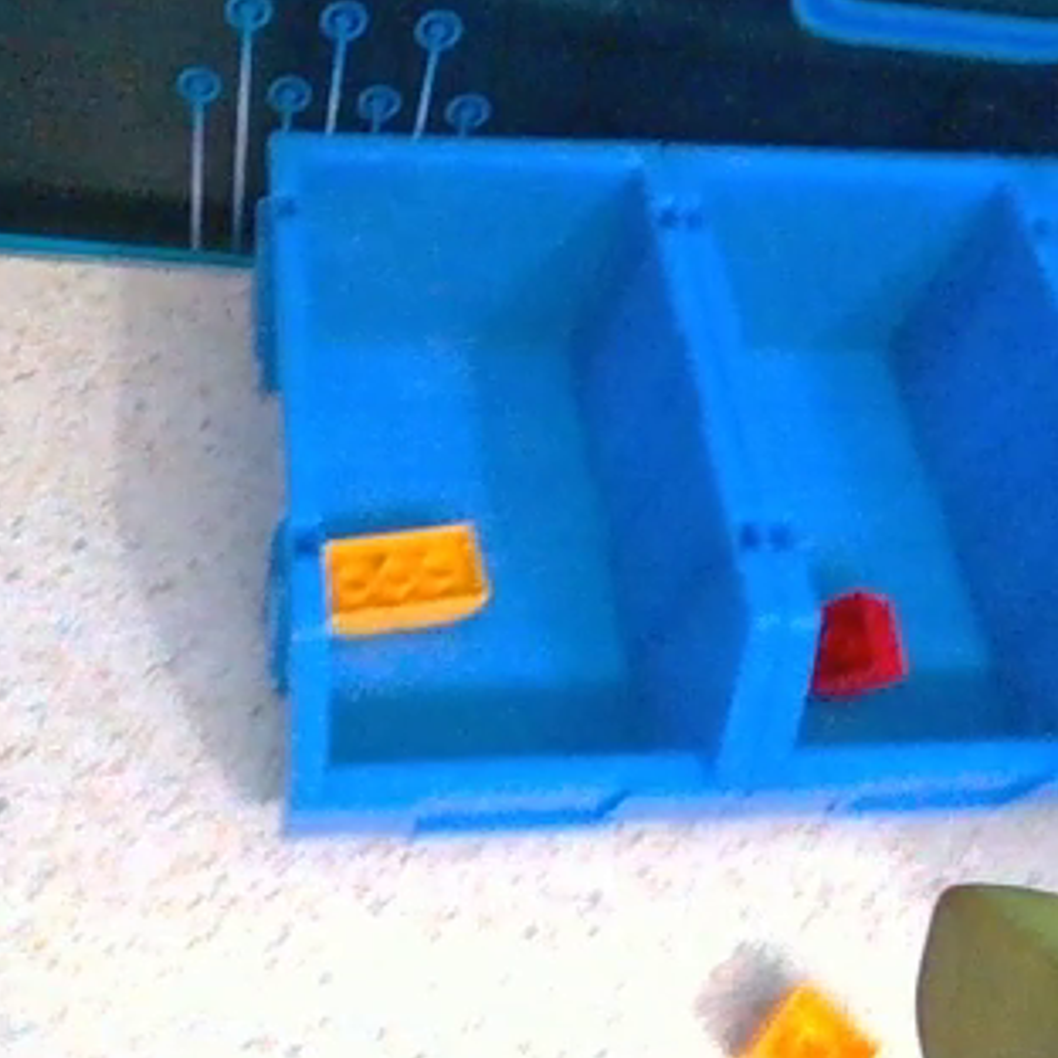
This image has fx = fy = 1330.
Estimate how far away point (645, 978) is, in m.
0.455
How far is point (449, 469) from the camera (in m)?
0.550
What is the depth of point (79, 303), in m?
0.578
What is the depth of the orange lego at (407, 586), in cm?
50.9
